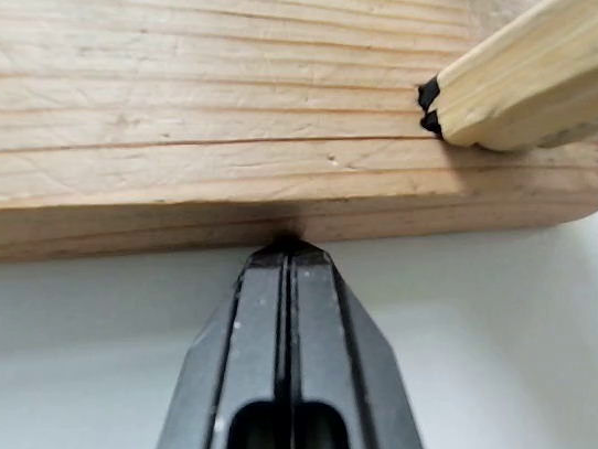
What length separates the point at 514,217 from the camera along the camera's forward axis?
11.2cm

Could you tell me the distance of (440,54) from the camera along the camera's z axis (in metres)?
0.109

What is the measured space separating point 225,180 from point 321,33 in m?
0.058

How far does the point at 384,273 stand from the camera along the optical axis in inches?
4.02

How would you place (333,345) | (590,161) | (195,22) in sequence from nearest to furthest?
(333,345), (195,22), (590,161)

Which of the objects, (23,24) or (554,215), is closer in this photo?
(23,24)

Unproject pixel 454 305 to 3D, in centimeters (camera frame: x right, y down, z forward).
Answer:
(4.8, 2.5, 10.3)

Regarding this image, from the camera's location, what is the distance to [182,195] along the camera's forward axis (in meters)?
0.069

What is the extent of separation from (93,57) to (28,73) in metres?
0.013

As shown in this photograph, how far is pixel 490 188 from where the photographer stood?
0.304ft

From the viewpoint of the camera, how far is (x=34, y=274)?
0.081 metres

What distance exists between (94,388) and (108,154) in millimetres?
53

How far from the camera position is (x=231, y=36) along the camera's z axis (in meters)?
0.089

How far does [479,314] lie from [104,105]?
0.116 meters

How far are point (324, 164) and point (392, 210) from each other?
0.076 feet

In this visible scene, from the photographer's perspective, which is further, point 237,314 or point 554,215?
point 554,215

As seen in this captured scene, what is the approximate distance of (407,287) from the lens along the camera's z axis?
0.333 feet

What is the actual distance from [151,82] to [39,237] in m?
0.042

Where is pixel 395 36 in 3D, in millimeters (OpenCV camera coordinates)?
(30, -59, 107)

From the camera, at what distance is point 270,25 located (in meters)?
0.095

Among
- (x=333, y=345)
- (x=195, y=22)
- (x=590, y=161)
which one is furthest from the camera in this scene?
(x=590, y=161)

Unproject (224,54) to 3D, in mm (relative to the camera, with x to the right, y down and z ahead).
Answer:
(-19, -43, 87)

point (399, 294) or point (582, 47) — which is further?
point (399, 294)
